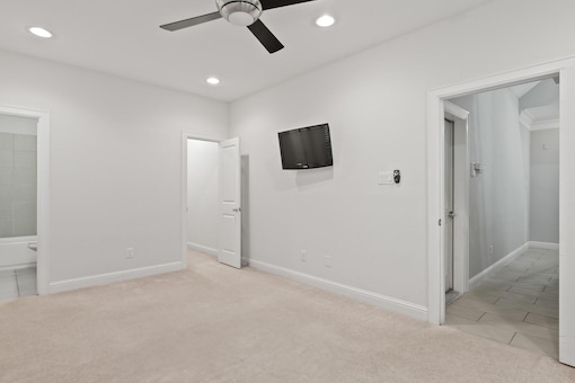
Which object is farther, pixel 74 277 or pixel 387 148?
pixel 74 277

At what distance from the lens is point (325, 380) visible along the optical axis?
6.95ft

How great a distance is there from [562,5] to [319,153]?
2.44 metres

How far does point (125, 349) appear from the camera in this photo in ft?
8.29

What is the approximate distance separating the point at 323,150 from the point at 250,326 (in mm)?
2098

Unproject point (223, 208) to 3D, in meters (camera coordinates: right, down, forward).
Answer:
(-1.05, 0.28, 5.29)

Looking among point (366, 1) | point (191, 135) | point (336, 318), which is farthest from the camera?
point (191, 135)

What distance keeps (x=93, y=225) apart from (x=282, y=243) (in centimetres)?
247

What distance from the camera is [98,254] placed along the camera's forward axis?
417cm

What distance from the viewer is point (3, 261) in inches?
203

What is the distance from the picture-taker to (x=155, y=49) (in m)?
3.48

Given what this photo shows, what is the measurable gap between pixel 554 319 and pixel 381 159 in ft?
7.13

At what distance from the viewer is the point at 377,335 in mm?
2739

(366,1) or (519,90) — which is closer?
(366,1)

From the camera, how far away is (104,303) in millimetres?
3512

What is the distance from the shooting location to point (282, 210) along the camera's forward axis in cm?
457

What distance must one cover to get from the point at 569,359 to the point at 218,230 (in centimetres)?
460

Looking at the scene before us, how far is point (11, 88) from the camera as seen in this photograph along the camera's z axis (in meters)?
3.59

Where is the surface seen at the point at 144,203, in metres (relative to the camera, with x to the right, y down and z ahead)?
(-2.02, 0.16, 4.56)

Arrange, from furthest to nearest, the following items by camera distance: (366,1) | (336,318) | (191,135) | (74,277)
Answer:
(191,135), (74,277), (336,318), (366,1)

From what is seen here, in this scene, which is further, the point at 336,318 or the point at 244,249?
the point at 244,249

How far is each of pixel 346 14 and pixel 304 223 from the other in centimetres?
248

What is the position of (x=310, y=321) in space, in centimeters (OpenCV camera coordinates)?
(22, 121, 303)
